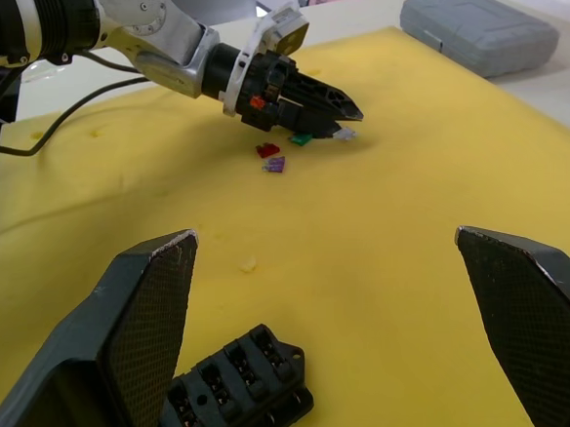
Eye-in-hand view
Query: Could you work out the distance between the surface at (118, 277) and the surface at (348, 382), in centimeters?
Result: Straight line: 17 cm.
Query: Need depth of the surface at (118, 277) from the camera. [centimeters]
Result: Maybe 7 cm.
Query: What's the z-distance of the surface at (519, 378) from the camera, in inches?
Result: Around 3 in.
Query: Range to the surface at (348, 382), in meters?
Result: 0.21 m from the camera.
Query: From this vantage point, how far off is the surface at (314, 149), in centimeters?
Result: 36 cm or so.
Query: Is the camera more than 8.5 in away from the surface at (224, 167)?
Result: Yes
